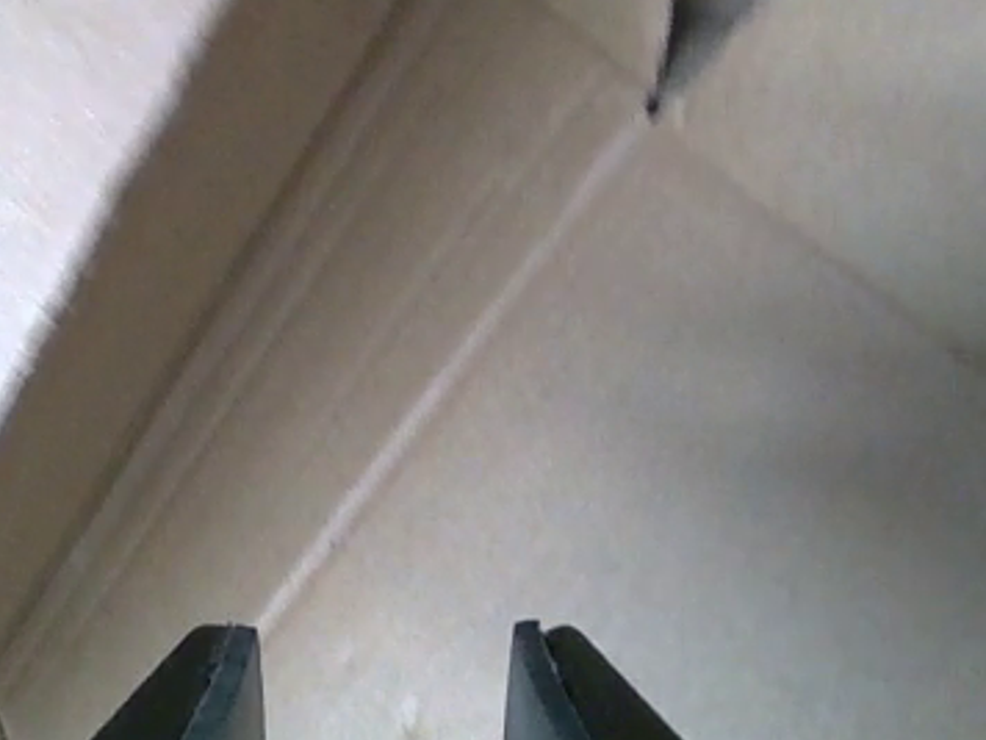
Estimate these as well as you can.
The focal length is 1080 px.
The left-right offset of the cardboard box at 400,259 with respect to the end effector is 0.3 centimetres right.
Projected onto the approach axis, the distance from the fingertips to the cardboard box at 400,259 comes to 8.6 centimetres.
To line the gripper up with the cardboard box at 400,259 in its own frame, it must move 0.5 centimetres up.
